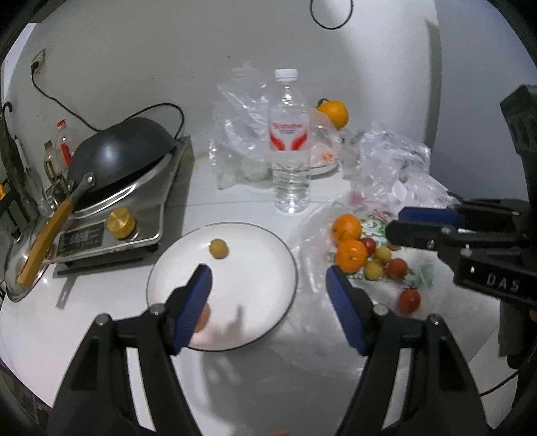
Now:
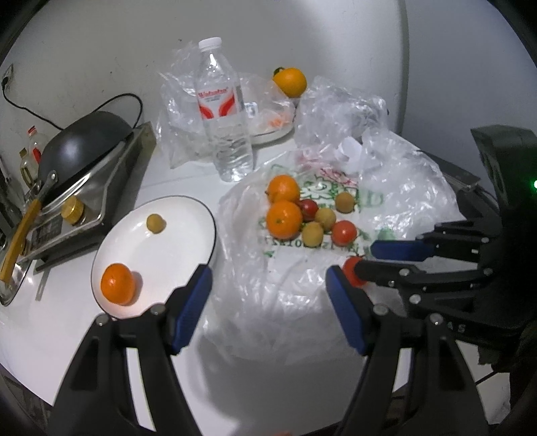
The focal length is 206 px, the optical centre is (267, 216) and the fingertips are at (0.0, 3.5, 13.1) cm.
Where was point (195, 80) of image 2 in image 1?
[270, 109]
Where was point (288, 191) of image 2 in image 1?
[355, 230]
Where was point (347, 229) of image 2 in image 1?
[401, 265]
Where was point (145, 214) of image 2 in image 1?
[207, 237]
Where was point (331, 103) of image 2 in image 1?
[386, 148]
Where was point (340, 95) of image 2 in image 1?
[394, 141]
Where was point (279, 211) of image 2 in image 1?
[350, 249]
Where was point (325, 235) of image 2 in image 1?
[382, 270]
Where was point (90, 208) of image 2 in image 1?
[143, 224]
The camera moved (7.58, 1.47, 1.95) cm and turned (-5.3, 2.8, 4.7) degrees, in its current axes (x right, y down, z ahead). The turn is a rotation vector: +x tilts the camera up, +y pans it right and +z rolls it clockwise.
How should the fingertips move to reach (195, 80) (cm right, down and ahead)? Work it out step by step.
In image 1: (270, 109)
Lens distortion: too large to triangulate
Depth ≈ 22.2 cm
Right of the camera ≈ -9.6 cm
Down from the camera ≈ -18.4 cm
From the fingertips = (right, down, depth) - fingertips = (-9.6, -18.4, 22.2) - (0.0, 3.5, 13.1) = (-9.6, -21.9, 9.1) cm
Between the fingers? no
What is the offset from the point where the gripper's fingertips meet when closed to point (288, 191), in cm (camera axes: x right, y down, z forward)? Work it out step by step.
In image 1: (355, 230)
Lens distortion: too large to triangulate
Depth ≈ 23.4 cm
Right of the camera = (x - centre x) · depth / focal length = (288 - 267) · 23.4 / 206 = 2.4 cm
Down from the camera = (y - centre y) · depth / focal length = (191 - 216) · 23.4 / 206 = -2.8 cm
From the fingertips = (right, down, depth) - fingertips = (2.4, -2.8, 23.4) - (0.0, 3.5, 13.1) = (2.4, -6.3, 10.3) cm
Between the fingers? no
